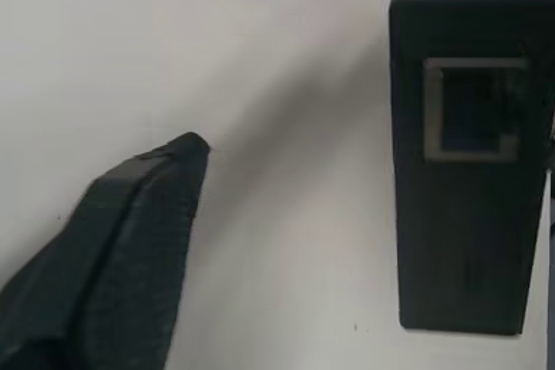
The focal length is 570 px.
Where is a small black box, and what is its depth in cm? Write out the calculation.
Position in the image: (476, 10)
Edges: (393, 116), (551, 116)
Apparent size = 551 - 393 = 158 px
Actual size ≈ 2.2 cm
Depth = focal length * actual size / apparent size = 570 * 2.2 / 158 = 7.9 cm
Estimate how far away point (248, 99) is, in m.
0.23
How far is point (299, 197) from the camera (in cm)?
21.3
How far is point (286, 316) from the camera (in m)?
0.17
